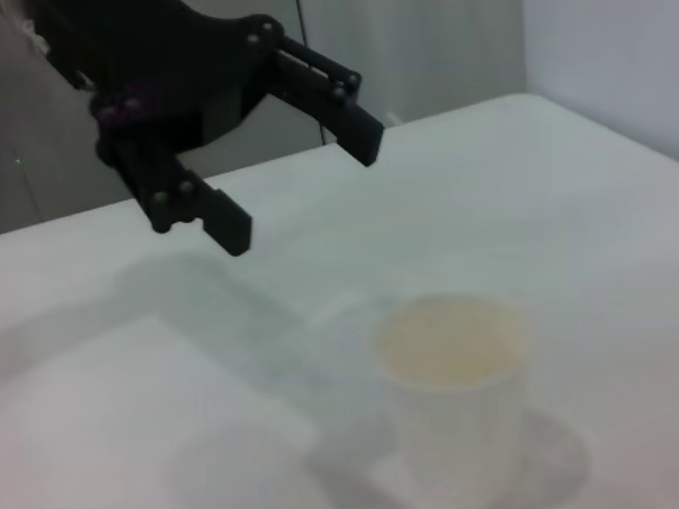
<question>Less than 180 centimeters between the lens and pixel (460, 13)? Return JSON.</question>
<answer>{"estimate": true}</answer>
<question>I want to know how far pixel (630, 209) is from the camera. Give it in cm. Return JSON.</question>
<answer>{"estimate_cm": 61.3}</answer>
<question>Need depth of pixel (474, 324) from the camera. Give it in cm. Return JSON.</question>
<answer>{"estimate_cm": 39.9}</answer>
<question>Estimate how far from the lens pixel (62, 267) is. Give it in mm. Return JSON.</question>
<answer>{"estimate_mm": 651}</answer>
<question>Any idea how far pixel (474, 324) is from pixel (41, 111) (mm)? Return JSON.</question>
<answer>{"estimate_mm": 1166}</answer>
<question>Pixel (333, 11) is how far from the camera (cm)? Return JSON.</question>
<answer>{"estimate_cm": 134.9}</answer>
